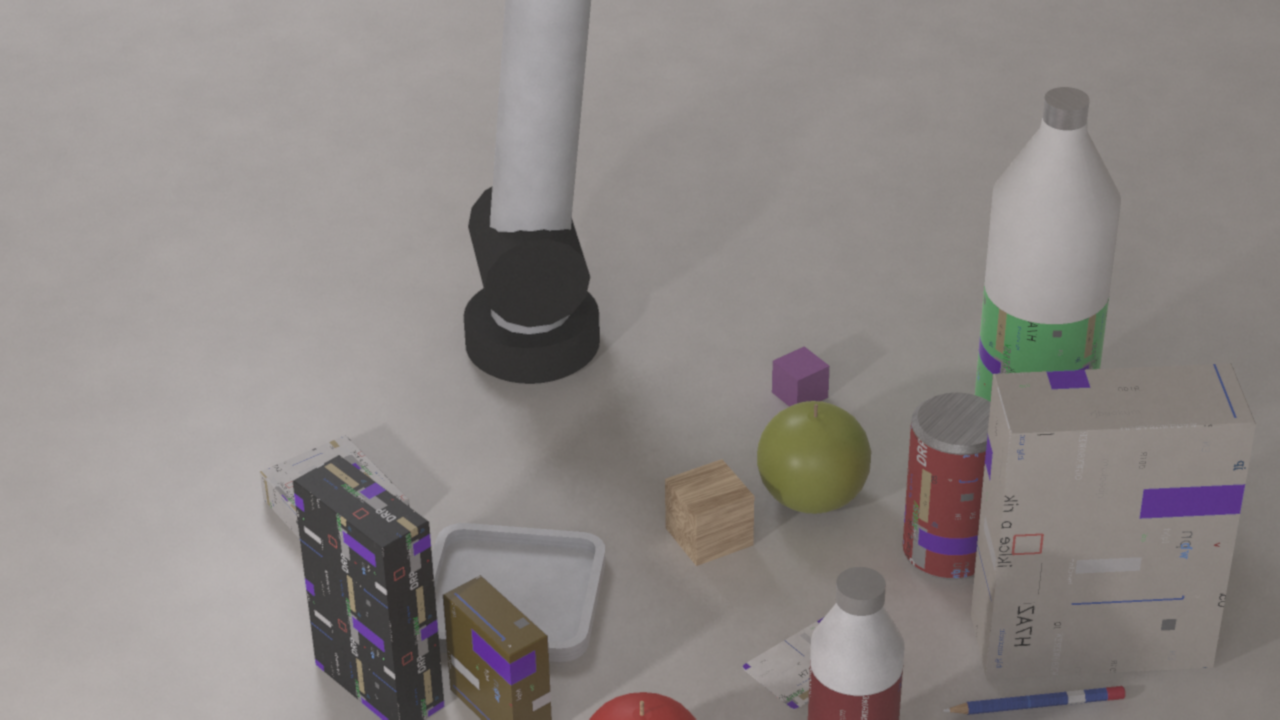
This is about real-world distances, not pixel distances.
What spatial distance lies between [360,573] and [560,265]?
15.19 inches

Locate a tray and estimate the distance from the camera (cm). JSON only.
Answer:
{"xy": [527, 577], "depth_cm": 176.2}

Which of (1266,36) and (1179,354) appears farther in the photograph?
(1266,36)

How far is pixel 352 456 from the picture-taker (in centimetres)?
183.2

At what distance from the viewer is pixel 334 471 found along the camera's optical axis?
1605mm

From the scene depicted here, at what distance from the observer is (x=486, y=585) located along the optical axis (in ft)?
5.348

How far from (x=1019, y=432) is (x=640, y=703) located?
0.289 meters

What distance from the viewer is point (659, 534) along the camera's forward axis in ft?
5.909

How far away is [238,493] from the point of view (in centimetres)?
184.3

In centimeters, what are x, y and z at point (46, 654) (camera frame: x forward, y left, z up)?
(171.0, 40.6, -20.2)

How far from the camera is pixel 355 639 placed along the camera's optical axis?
163.2cm

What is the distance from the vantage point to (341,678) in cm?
167.6

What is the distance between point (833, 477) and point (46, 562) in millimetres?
565

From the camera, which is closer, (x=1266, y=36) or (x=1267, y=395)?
(x=1267, y=395)

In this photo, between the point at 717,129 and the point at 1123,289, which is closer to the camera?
the point at 1123,289

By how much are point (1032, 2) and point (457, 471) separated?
2.845 feet

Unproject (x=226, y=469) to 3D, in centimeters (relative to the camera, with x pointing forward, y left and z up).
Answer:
(186.5, 30.9, -8.2)

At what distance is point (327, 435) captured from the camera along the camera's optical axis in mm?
1896
